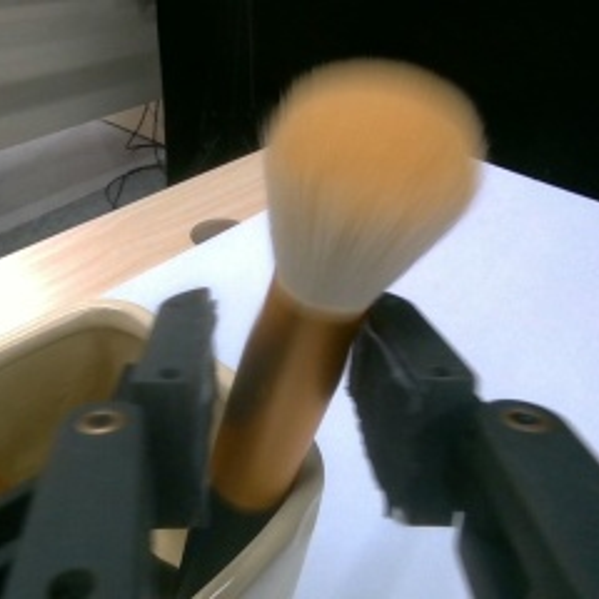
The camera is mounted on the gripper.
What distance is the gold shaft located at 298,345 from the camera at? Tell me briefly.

Looks like 3 inches.

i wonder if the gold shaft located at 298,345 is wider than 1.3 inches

no

